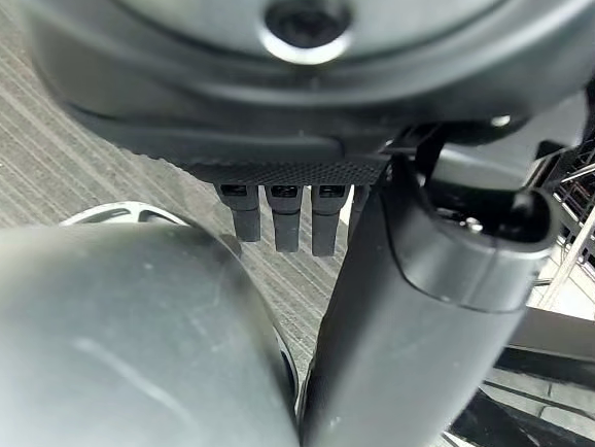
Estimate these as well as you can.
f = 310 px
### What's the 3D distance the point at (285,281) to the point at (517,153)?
around 23.6 inches

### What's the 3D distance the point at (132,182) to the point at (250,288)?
around 23.0 inches

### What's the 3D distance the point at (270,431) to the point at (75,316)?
around 2.1 inches

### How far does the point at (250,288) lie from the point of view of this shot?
around 4.3 inches

